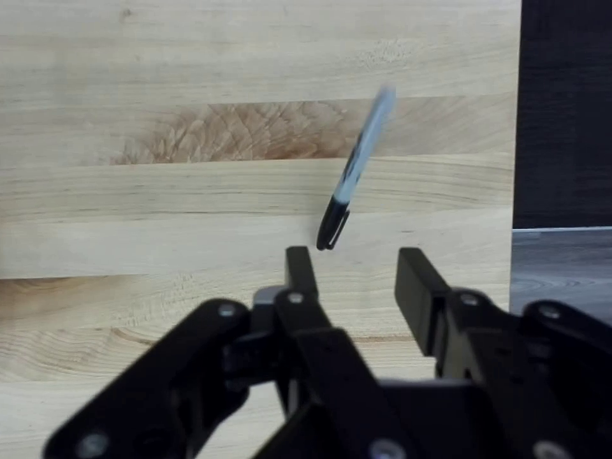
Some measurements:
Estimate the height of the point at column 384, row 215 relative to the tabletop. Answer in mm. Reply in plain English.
Relative to the tabletop, the height of the point at column 384, row 215 is 0 mm.
